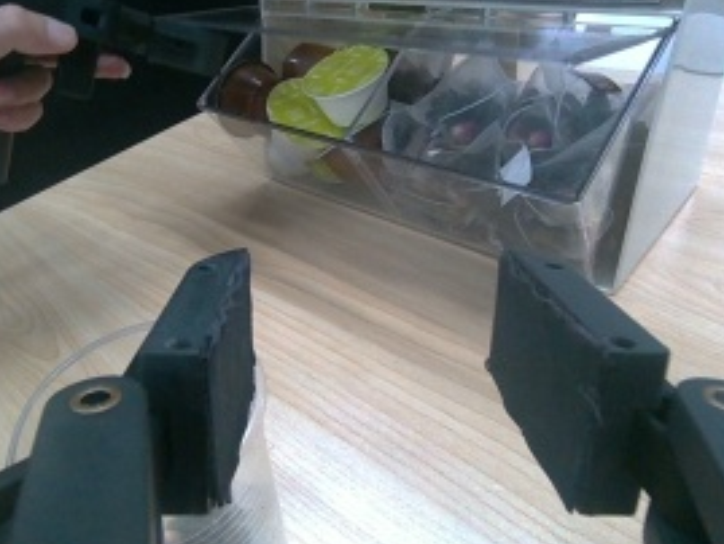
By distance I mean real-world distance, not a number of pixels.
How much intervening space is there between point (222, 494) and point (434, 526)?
0.160 meters

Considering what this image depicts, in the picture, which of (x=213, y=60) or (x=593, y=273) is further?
(x=213, y=60)

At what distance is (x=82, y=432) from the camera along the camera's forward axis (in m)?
0.060

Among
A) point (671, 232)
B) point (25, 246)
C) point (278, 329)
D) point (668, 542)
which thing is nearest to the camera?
point (668, 542)

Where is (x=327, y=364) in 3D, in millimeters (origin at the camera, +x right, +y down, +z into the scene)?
(-18, 45, 287)

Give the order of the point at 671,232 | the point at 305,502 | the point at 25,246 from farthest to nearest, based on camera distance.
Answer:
the point at 25,246 > the point at 671,232 > the point at 305,502

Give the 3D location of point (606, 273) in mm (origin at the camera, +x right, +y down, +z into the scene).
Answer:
(120, 0, 296)

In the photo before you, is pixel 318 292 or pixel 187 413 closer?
pixel 187 413

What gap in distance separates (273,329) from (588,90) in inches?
7.61

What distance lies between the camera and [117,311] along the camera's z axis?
0.342m

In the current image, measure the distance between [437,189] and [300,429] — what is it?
0.137 meters

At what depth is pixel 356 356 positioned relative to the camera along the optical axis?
0.946ft

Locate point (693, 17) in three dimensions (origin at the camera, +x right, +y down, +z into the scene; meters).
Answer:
(0.140, -0.108, 0.253)

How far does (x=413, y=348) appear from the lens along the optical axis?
0.288 metres

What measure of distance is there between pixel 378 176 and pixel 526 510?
7.38 inches

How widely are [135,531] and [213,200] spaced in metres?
0.405

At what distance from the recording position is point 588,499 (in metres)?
0.079

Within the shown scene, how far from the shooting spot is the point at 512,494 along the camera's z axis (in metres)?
0.224

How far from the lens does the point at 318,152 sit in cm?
35.0

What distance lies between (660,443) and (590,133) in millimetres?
215

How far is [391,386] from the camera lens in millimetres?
272

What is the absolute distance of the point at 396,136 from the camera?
12.90 inches

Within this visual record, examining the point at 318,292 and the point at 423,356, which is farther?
the point at 318,292
